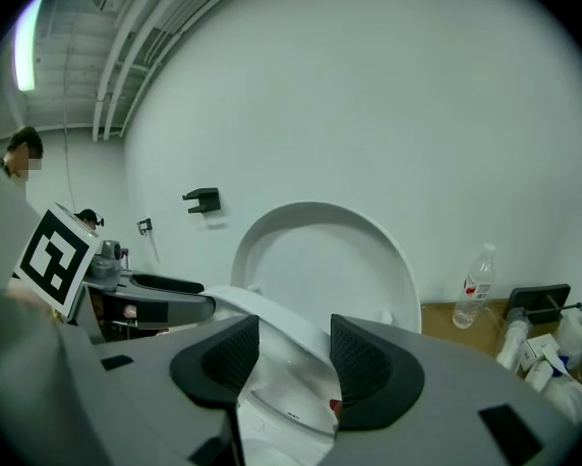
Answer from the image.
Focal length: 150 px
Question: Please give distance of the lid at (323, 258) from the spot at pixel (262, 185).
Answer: 39.2 cm

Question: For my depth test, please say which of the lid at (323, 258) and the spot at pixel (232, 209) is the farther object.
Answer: the spot at pixel (232, 209)

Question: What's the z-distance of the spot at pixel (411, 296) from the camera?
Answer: 14.6 cm

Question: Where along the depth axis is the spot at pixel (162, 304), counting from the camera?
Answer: 9.8 cm

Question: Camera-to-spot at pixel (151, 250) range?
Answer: 128.4 cm

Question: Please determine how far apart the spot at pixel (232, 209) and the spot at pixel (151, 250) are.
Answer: 142.5 cm

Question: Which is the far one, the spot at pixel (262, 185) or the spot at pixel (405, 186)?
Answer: the spot at pixel (262, 185)

